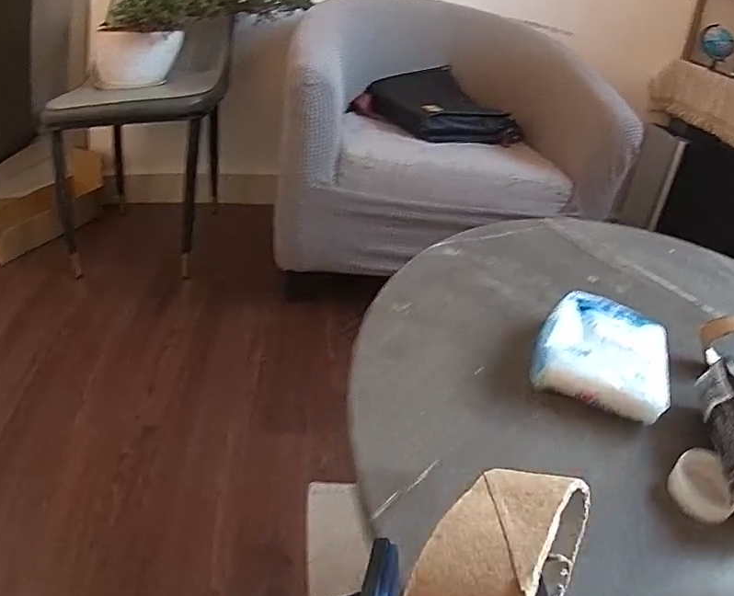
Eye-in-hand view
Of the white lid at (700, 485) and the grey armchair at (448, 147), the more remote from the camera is the grey armchair.
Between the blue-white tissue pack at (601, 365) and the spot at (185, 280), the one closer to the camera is the blue-white tissue pack at (601, 365).
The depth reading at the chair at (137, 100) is 111 cm.
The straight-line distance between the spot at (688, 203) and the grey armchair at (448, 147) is 80 cm.
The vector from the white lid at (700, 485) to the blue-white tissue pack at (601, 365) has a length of 6 cm.
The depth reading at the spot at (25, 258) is 137 cm.
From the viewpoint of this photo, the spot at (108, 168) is 159 cm away.
